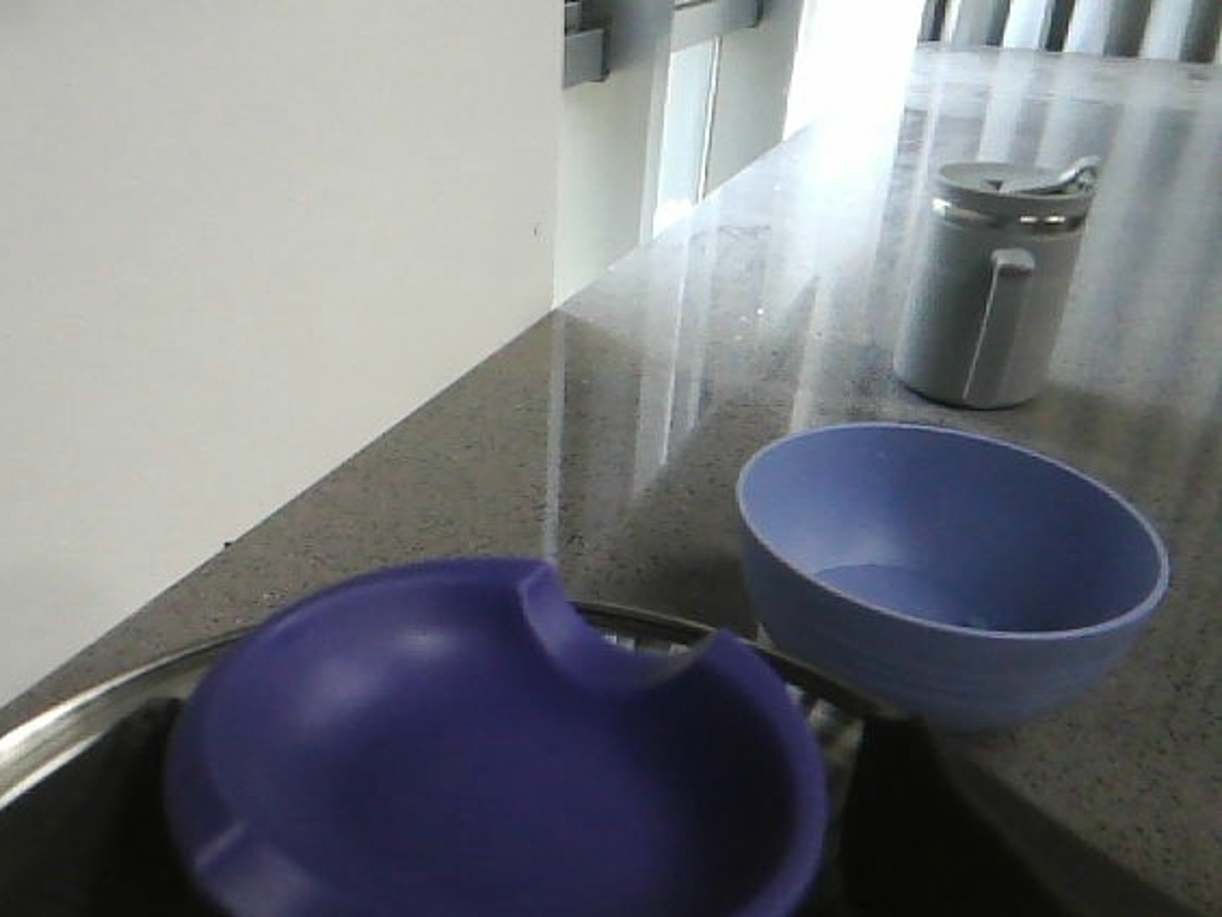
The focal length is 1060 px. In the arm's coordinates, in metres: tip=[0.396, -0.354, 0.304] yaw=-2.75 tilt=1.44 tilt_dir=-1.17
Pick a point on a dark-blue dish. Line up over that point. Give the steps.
Dark-blue dish: pixel (487, 790)
Where the gripper would land: (527, 778)
Error right in the picture ≈ -0.004 m
Error up in the picture ≈ -0.004 m
Picture right, in the arm's axes = (cos(yaw), sin(yaw)) = (cos(-2.75), sin(-2.75)) = (-0.924, -0.382)
Picture up, in the arm's axes = (-sin(yaw), cos(yaw)) = (0.382, -0.924)
Move = error right × picture right + error up × picture up = -0.004 × (-0.924, -0.382) + (-0.004) × (0.382, -0.924) = (0.002, 0.005) m
Goal = tip + move = (0.396, -0.354) + (0.002, 0.005) = (0.398, -0.349) m
Length of the move = √(0.002² + 0.005²) = 0.005 m
Already lined up (within 0.02 m)? 0.005 < 0.02, so yes
